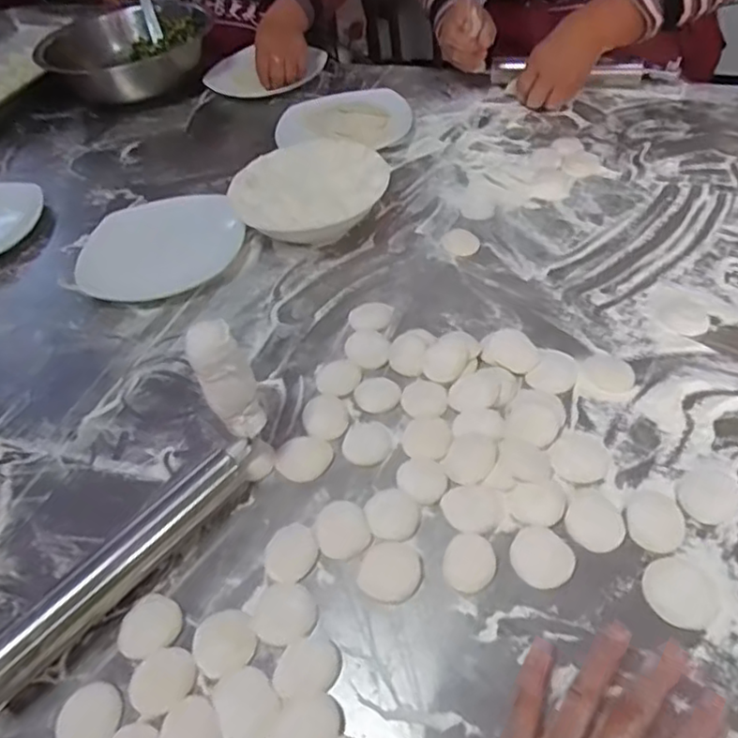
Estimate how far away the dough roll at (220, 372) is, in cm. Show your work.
Edge pixels: (201, 322), (252, 438)
True span ≈ 9.3 cm
Apparent span = √((252 - 201)² + (438 - 322)²) = 127 px
Focal length ≈ 660 px
Depth = focal length × true span / apparent span = 660 × 9.3 / 127 = 48.3 cm
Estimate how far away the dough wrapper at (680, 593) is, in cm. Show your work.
Edge pixels: (642, 592), (719, 592)
True span ≈ 4.9 cm
Apparent span = 719 - 642 = 77 px
Depth = focal length × true span / apparent span = 660 × 4.9 / 77 = 42.0 cm
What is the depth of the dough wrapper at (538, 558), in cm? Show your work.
Edge pixels: (509, 558), (575, 558)
True span ≈ 4.4 cm
Apparent span = 575 - 509 = 66 px
Depth = focal length × true span / apparent span = 660 × 4.4 / 66 = 44.0 cm
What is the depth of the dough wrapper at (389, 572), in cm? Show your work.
Edge pixels: (357, 572), (422, 572)
True span ≈ 4.4 cm
Apparent span = 422 - 357 = 65 px
Depth = focal length × true span / apparent span = 660 × 4.4 / 65 = 44.7 cm
